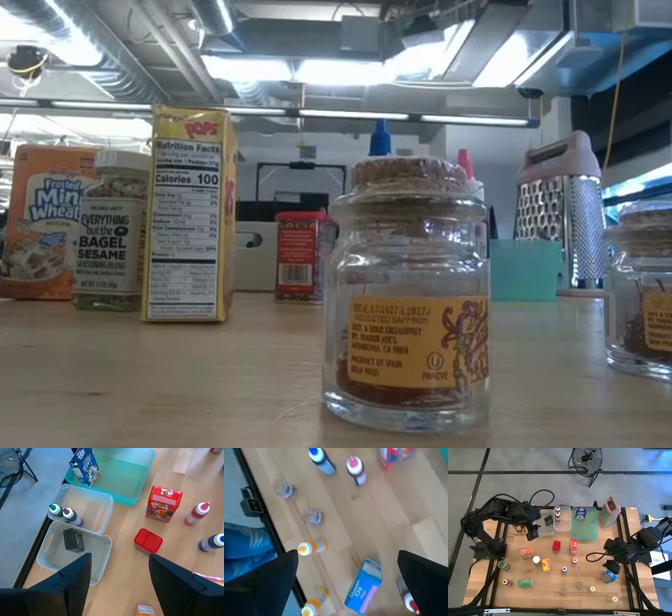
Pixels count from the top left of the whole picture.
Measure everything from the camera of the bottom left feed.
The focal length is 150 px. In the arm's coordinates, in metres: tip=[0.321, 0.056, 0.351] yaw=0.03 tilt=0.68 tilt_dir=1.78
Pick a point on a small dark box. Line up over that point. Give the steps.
Small dark box: pixel (73, 539)
Where the gripper would land: (128, 577)
Offset right in the picture ≈ -0.145 m
Offset up in the picture ≈ 0.100 m
Picture right, in the arm's axes = (cos(yaw), sin(yaw)) = (cos(0.03), sin(0.03)) = (1.000, 0.030)
Picture up, in the arm's axes = (-sin(yaw), cos(yaw)) = (-0.030, 1.000)
Move = offset right × picture right + offset up × picture up = -0.145 × (1.000, 0.030) + 0.100 × (-0.030, 1.000) = (-0.148, 0.096) m
Target = tip + move = (0.321, 0.056) + (-0.148, 0.096) = (0.173, 0.152) m
Length of the move = √((-0.148)² + 0.096²) = 0.176 m
Already lined up (within 0.02 m)? 0.176 ≥ 0.02, so no
